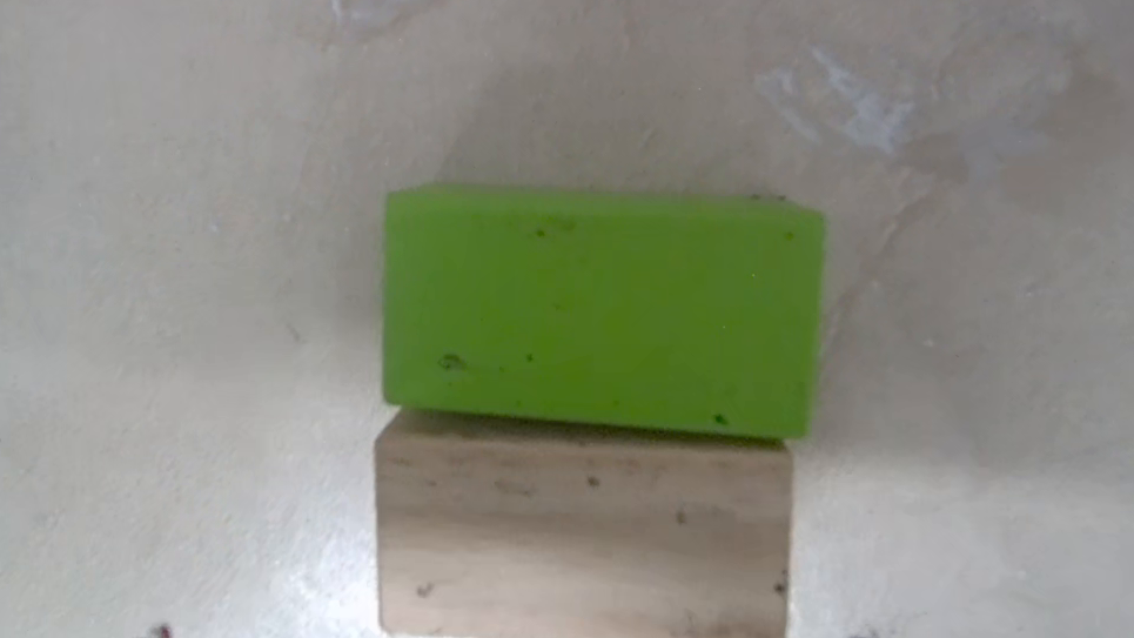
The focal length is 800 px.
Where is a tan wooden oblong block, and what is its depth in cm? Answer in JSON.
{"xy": [579, 548], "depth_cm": 11.4}
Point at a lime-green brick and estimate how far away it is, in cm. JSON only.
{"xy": [599, 311], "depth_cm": 11.0}
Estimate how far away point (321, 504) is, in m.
0.151
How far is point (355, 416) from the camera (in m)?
0.148
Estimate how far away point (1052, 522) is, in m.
0.133
